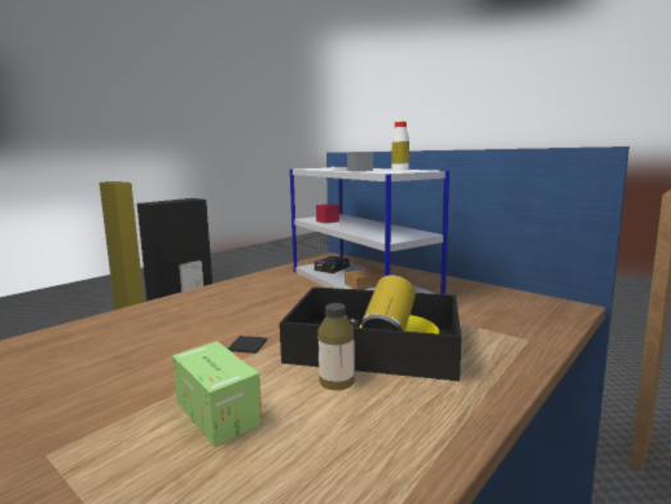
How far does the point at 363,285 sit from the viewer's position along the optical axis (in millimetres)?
1069

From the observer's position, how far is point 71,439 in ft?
1.827

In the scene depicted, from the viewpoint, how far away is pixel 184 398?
60.0cm

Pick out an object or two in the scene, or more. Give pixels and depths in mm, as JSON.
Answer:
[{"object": "block", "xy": [359, 161], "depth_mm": 985}, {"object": "bottle", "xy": [400, 148], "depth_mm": 991}, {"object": "box", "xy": [218, 391], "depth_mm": 526}]

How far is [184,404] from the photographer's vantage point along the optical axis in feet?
1.982

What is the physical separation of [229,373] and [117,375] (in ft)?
0.913

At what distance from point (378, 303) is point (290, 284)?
497 millimetres

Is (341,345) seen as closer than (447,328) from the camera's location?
Yes

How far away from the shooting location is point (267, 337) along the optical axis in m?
0.845

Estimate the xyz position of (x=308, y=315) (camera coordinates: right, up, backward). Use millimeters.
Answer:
(-54, -132, -871)

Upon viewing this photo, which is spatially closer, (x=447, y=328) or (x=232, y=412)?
(x=232, y=412)

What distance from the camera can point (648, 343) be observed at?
1.596 m

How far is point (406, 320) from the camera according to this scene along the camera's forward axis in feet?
2.376

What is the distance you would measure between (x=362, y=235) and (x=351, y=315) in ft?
0.667

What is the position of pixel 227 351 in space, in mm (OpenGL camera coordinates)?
(-158, -147, -622)

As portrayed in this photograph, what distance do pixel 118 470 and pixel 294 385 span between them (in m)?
0.257

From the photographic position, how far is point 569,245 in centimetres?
99.1
